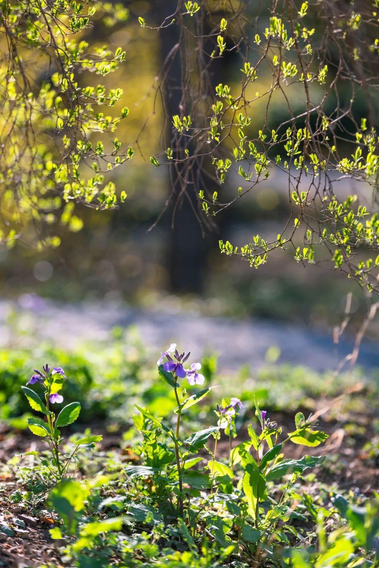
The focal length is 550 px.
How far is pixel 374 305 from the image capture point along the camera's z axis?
8.89 ft

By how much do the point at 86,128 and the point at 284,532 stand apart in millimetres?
1970

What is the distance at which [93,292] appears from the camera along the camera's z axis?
1038cm

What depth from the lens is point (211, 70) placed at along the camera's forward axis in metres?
8.84

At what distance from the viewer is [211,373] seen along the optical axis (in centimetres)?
403

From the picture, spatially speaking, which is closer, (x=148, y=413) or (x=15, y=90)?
(x=148, y=413)

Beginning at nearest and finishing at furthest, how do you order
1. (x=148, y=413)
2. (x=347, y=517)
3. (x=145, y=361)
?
1. (x=347, y=517)
2. (x=148, y=413)
3. (x=145, y=361)

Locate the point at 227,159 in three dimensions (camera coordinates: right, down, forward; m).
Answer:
(0.14, -0.47, 2.08)

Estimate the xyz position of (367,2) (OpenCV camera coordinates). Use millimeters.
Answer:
(759, -1204, 2340)

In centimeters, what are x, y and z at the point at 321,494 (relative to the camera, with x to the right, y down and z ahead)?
(66, 104, 271)

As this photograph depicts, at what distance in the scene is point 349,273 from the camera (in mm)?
2021

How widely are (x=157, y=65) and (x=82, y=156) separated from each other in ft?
27.9

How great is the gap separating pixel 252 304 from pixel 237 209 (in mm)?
4632

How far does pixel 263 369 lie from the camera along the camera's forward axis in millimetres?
5449

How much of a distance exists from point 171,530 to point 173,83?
21.6ft

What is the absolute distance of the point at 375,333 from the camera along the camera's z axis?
8.49m

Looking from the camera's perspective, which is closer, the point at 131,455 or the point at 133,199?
the point at 131,455

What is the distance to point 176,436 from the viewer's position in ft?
6.85

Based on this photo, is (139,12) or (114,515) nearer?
(114,515)

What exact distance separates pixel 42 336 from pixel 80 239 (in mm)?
6466

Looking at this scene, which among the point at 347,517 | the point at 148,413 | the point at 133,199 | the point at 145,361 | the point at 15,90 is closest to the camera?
the point at 347,517

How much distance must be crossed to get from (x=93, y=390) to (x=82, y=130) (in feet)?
7.44

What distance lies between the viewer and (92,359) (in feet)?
15.9
